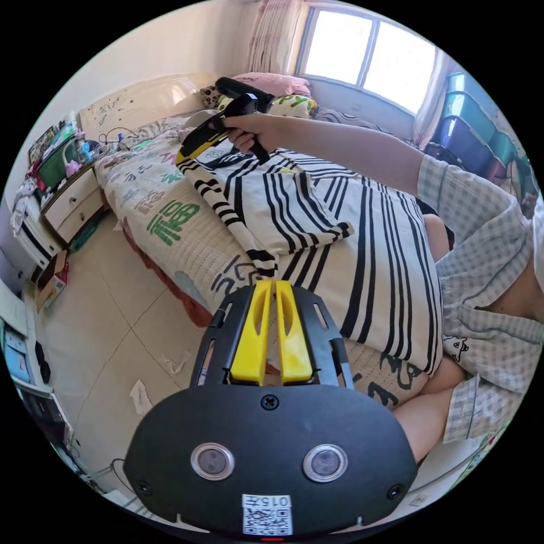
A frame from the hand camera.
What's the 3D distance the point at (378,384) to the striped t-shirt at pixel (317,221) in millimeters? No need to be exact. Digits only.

270

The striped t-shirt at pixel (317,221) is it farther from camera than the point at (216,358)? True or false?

true

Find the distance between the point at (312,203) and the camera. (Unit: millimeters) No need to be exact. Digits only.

291

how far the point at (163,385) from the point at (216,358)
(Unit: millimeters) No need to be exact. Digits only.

709

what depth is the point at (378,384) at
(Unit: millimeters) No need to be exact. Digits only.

153

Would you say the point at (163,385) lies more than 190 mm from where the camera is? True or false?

true

